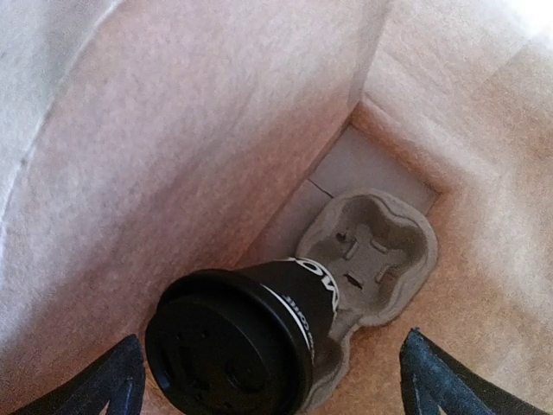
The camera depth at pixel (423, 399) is 7.6 cm.
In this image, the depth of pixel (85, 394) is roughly 5.7 cm.
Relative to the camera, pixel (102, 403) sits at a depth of 6.3 cm.
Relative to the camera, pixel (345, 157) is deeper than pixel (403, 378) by 19.4 cm.
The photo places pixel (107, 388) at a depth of 6.7 cm.
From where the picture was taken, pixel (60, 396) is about 5.2 cm away.
